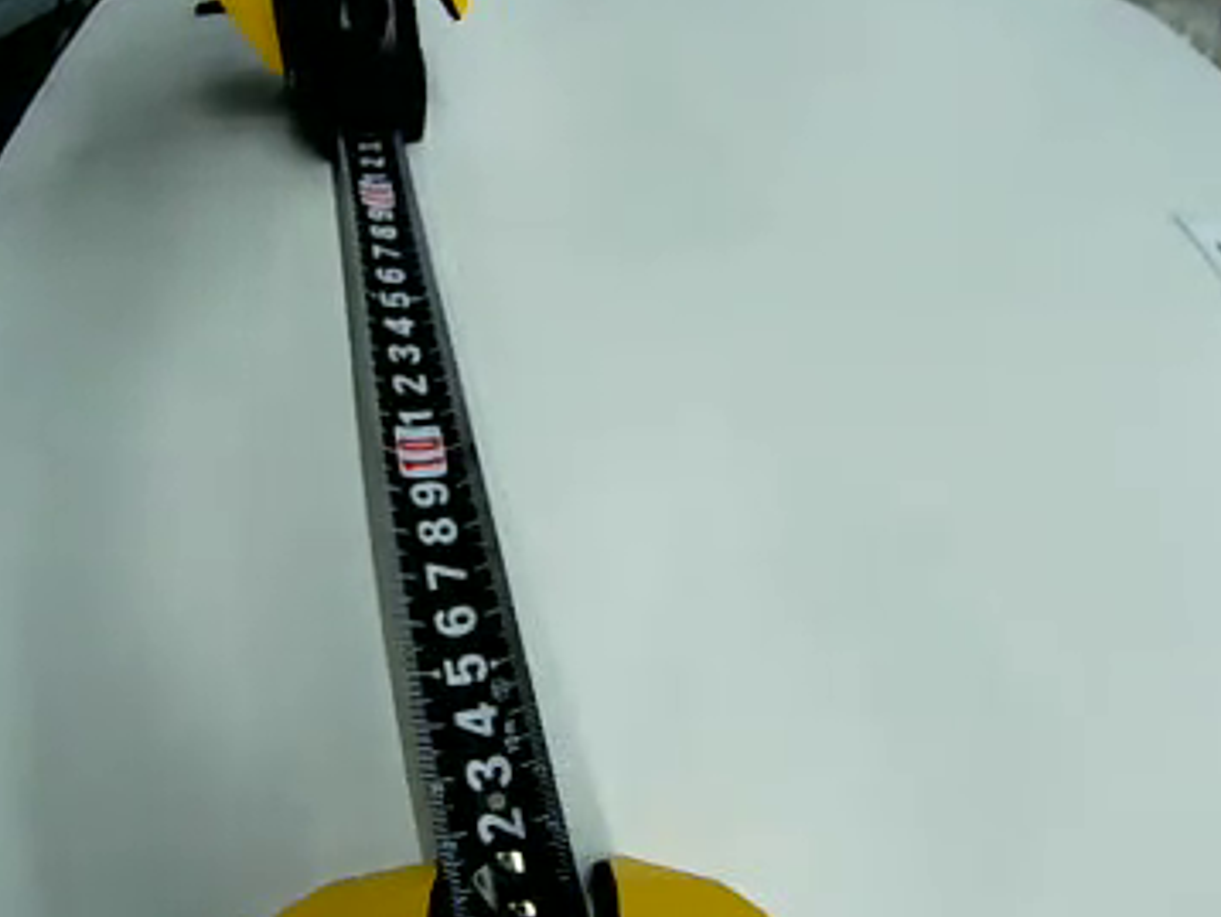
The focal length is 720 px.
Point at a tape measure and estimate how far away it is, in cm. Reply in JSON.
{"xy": [465, 697], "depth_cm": 13.2}
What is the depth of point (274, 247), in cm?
20.6
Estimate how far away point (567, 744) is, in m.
0.138
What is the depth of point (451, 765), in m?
0.125
